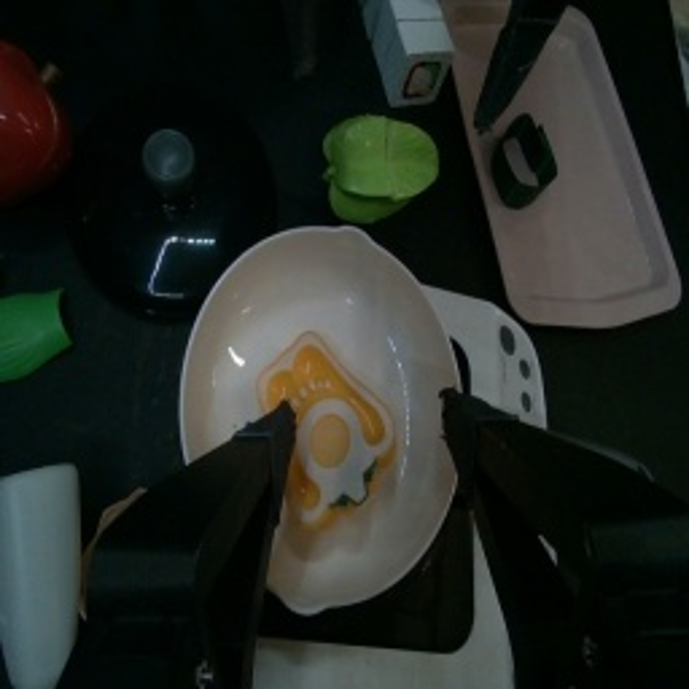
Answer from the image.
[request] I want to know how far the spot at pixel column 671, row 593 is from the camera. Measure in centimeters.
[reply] 7.0 centimeters
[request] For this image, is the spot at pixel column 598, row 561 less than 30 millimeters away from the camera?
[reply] no
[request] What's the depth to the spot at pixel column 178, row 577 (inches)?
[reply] 2.8 inches
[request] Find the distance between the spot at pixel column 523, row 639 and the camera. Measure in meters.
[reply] 0.099 meters
